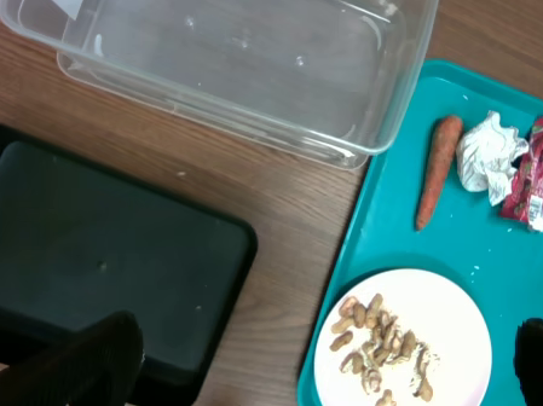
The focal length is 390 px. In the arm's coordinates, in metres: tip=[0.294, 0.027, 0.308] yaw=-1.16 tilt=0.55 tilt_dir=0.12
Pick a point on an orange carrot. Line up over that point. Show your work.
Orange carrot: at (448, 131)
Where the gripper would land: (276, 246)
Offset right in the image: about 0.174 m
Offset up in the image: about 0.122 m
Image right, in the arm's axes = (cos(yaw), sin(yaw)) = (cos(-1.16), sin(-1.16)) = (0.399, -0.917)
Image up, in the arm's axes = (-sin(yaw), cos(yaw)) = (0.917, 0.399)
Move = offset right * image right + offset up * image up = 0.174 * (0.399, -0.917) + 0.122 * (0.917, 0.399) = (0.181, -0.111) m
Target = tip + move = (0.294, 0.027) + (0.181, -0.111) = (0.475, -0.084) m
Distance to move = sqrt(0.181^2 + (-0.111)^2) = 0.212 m
Lined up before moving (within 0.02 m)? 0.212 >= 0.02, so no
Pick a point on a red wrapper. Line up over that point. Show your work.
Red wrapper: at (526, 204)
Where the gripper would land: (276, 246)
Offset right in the image: about 0.263 m
Offset up in the image: about 0.046 m
Image right, in the arm's axes = (cos(yaw), sin(yaw)) = (cos(-1.16), sin(-1.16)) = (0.399, -0.917)
Image up, in the arm's axes = (-sin(yaw), cos(yaw)) = (0.917, 0.399)
Move = offset right * image right + offset up * image up = 0.263 * (0.399, -0.917) + 0.046 * (0.917, 0.399) = (0.147, -0.223) m
Target = tip + move = (0.294, 0.027) + (0.147, -0.223) = (0.441, -0.196) m
Distance to move = sqrt(0.147^2 + (-0.223)^2) = 0.267 m
Lined up before moving (within 0.02 m)? 0.267 >= 0.02, so no
